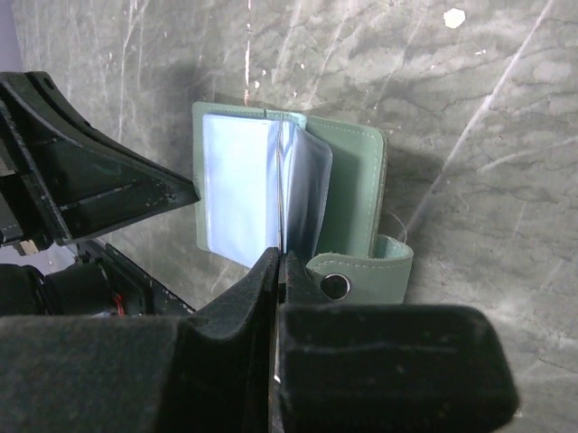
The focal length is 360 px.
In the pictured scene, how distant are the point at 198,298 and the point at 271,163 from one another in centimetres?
17.5

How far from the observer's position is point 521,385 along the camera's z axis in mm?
143

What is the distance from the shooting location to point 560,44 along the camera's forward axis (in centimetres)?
11.4

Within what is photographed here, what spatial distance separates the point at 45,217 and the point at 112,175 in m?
0.045

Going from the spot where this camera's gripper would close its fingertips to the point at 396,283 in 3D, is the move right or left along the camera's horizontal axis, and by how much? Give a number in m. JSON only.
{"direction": "right", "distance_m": 0.041}

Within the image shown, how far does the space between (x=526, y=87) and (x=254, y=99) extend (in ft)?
0.460

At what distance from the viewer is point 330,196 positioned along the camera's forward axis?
0.157m

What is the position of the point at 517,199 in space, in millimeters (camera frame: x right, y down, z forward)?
(82, -5, 131)

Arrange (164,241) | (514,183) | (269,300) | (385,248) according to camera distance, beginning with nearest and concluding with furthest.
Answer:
(269,300), (514,183), (385,248), (164,241)

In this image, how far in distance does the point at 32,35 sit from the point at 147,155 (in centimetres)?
31.1

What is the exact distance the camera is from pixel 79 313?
1.266 ft

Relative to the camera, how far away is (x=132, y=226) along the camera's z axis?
37.4 cm

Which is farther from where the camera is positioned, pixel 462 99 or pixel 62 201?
pixel 62 201

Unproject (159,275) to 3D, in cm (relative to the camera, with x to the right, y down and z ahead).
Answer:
(-13.6, 6.2, 35.4)

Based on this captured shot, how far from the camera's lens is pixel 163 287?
0.351 meters

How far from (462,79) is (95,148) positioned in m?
0.197

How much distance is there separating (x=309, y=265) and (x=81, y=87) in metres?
0.386

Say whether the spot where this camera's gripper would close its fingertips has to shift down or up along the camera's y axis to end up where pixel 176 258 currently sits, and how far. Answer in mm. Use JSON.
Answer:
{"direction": "down", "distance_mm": 23}

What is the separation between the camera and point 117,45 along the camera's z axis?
31.2 cm

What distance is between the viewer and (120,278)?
39.7cm

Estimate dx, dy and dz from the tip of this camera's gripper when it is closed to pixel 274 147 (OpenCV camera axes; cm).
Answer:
(-0.8, -5.1, 3.1)

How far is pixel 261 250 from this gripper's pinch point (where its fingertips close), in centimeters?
6.5

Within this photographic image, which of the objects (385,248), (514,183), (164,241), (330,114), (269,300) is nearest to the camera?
(269,300)

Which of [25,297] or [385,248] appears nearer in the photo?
[385,248]

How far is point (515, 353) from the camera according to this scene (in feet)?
0.467

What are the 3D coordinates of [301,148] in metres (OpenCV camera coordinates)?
(0.002, -0.027, 0.149)
